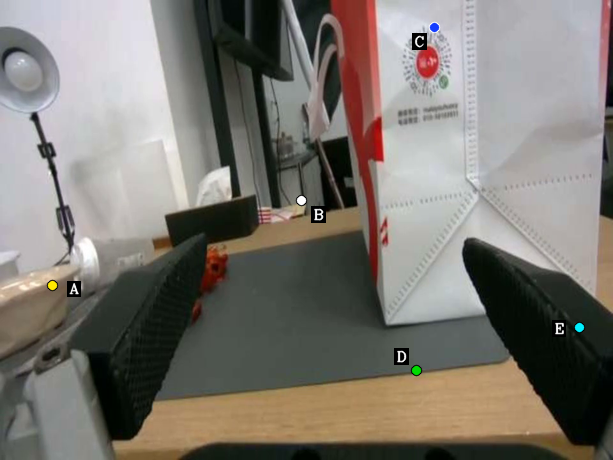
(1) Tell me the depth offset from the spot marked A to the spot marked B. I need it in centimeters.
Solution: 162.0 centimeters.
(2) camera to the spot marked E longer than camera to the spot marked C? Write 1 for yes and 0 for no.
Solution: 0
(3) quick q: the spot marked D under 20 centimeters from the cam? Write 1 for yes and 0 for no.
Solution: 0
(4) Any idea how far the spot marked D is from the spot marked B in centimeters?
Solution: 186.5 centimeters.
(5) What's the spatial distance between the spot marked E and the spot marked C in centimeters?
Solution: 24.9 centimeters.
